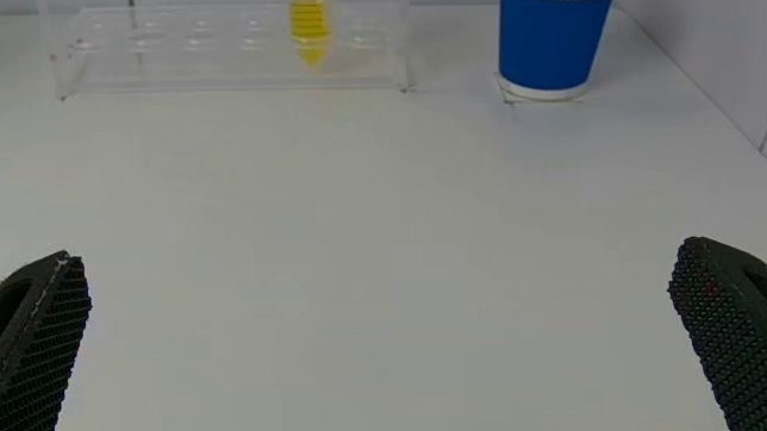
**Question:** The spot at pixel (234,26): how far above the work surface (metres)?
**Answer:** 0.028 m

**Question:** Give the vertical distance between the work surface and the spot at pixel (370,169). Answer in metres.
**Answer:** 0.000 m

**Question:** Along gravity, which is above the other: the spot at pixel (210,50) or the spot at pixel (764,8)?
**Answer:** The spot at pixel (764,8)

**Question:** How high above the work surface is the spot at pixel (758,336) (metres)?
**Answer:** 0.148 m

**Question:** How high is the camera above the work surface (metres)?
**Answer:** 0.214 m

